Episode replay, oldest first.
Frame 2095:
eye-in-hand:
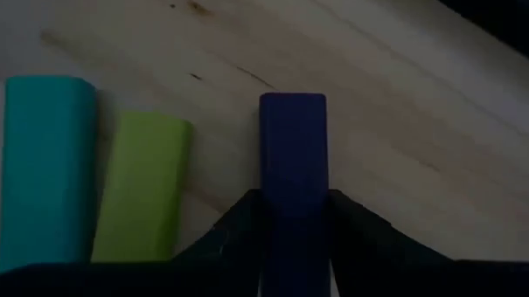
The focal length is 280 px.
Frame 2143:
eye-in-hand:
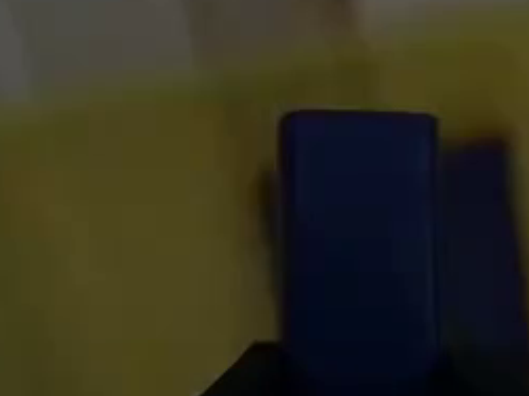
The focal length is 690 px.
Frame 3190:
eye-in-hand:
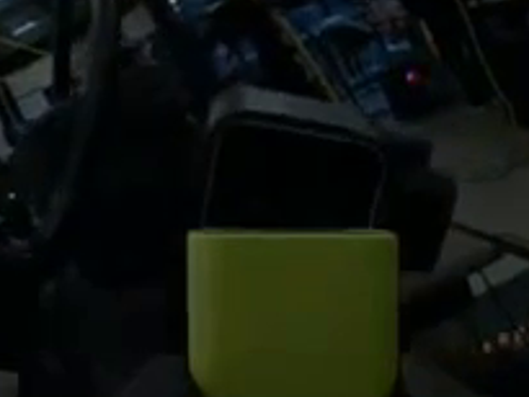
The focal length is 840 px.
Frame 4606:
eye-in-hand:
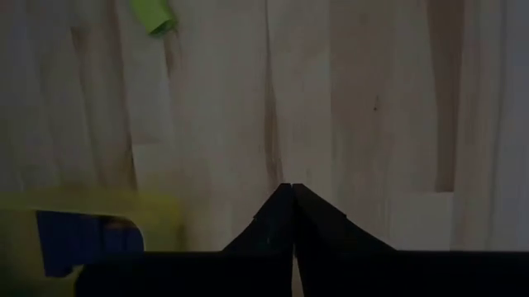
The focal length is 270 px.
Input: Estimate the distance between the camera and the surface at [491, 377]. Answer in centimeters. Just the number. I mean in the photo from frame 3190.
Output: 19.9
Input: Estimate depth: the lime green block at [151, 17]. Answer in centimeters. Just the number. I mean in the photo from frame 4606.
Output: 21.6
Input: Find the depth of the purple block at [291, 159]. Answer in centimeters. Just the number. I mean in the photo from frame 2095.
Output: 10.3
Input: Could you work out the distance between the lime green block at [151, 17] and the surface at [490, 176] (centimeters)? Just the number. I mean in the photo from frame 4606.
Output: 29.1
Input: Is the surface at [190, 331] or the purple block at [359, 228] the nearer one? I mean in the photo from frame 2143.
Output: purple block at [359, 228]
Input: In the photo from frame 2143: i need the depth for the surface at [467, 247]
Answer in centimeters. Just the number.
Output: 19.0
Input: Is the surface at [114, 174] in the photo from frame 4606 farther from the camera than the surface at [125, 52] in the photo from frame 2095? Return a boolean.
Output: True
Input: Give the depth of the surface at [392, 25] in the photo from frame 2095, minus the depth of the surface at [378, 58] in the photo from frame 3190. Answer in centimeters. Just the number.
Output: -544.0
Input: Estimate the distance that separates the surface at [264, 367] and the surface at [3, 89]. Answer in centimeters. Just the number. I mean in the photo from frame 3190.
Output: 561.5
